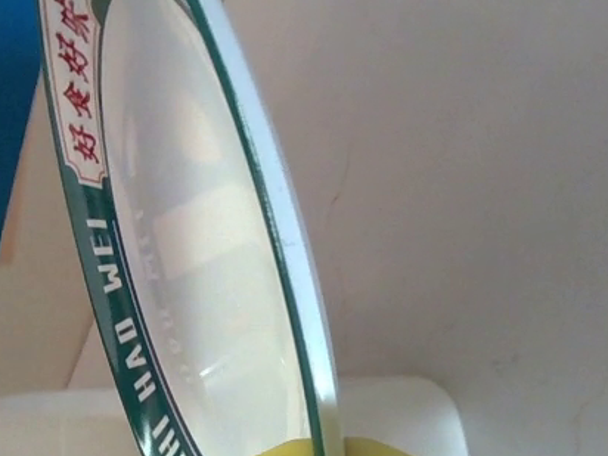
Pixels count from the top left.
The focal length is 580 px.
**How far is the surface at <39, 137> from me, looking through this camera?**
Maybe 54.6 cm.

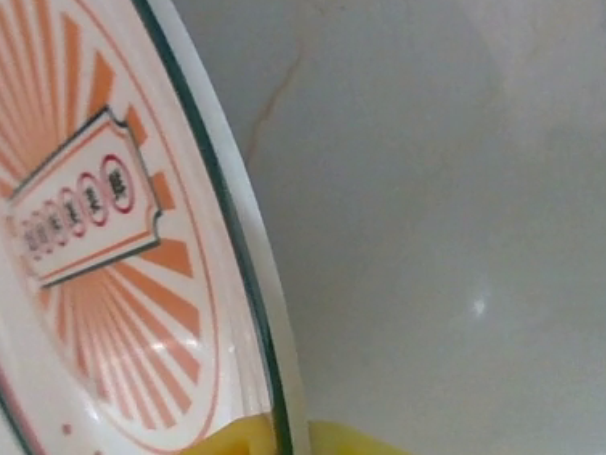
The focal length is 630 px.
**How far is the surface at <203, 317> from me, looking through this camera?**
Maybe 13.6 cm.

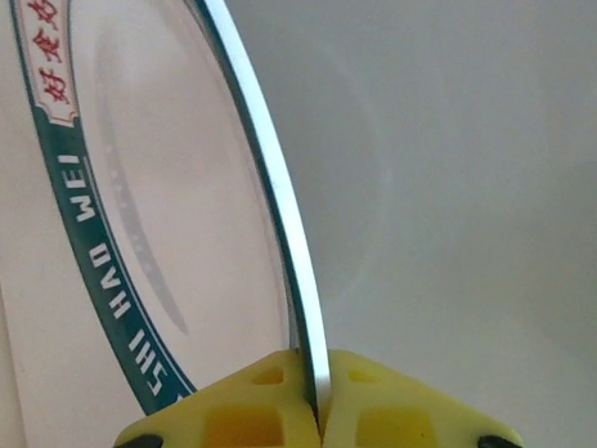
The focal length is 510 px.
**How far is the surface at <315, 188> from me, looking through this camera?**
Maybe 12.1 cm.

